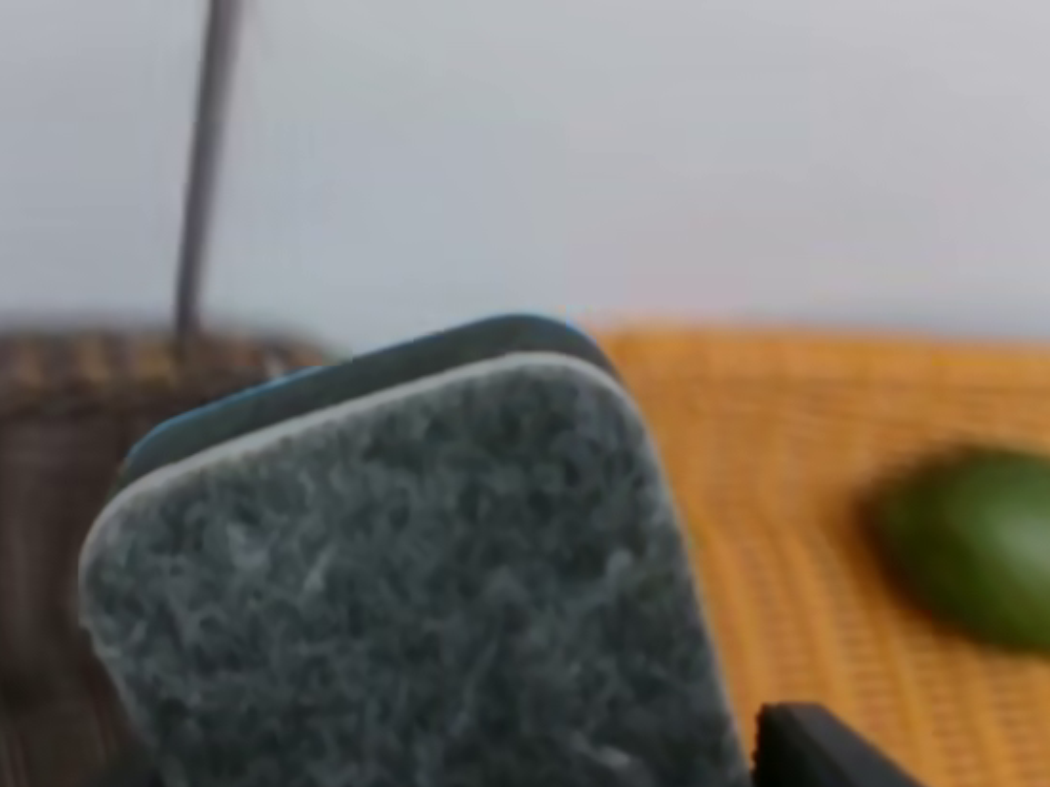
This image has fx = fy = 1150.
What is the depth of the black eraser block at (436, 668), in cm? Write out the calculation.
Real span ≈ 4.9 cm
Opposite edges: (149, 750), (696, 595)
Span in the image = √((696 − 149)² + (750 − 595)²) = 569 px
Depth = focal length × real span ÷ span in the image = 1150 × 4.9 ÷ 569 = 9.9 cm
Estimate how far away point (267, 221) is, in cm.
31.1
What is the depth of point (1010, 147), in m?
0.339
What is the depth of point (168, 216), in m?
0.307
